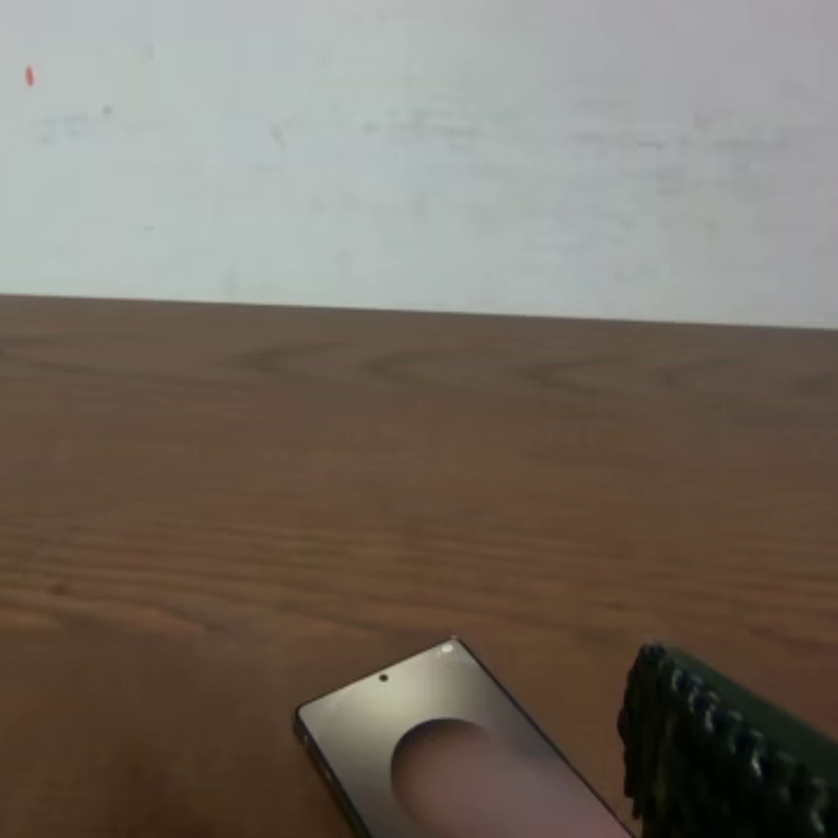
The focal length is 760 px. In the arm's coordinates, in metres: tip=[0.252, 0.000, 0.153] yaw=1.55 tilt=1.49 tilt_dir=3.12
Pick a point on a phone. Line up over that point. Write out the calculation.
Phone: pixel (438, 767)
Going straight down, the gripper lands: below the picture
Error right in the picture ≈ 0.053 m
Error up in the picture ≈ 0.101 m
Picture right, in the arm's axes = (cos(yaw), sin(yaw)) = (cos(1.55), sin(1.55)) = (0.021, 1.000)
Picture up, in the arm's axes = (-sin(yaw), cos(yaw)) = (-1.000, 0.021)
Move = error right * picture right + error up * picture up = 0.053 * (0.021, 1.000) + 0.101 * (-1.000, 0.021) = (-0.100, 0.055) m
Target = tip + move = (0.252, 0.000) + (-0.100, 0.055) = (0.152, 0.055) m
Distance to move = sqrt((-0.100)^2 + 0.055^2) = 0.114 m
Lined up before the move (within 0.02 m)? 0.114 >= 0.02, so no
